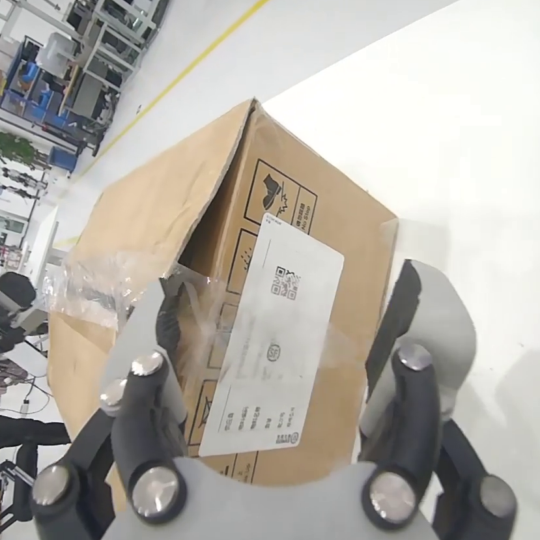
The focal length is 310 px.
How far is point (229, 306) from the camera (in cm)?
16.1
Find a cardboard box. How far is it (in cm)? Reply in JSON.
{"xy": [156, 223], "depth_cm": 17.6}
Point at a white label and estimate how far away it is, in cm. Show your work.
Position in the image: (272, 339)
Edges: (247, 452), (307, 234)
Apparent size = √((307 − 247)² + (452 − 234)²) = 226 px
True size ≈ 13.2 cm
Depth = focal length × true size ÷ apparent size = 310 × 13.2 ÷ 226 = 18.1 cm
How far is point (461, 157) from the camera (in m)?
0.23
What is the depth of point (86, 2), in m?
3.92
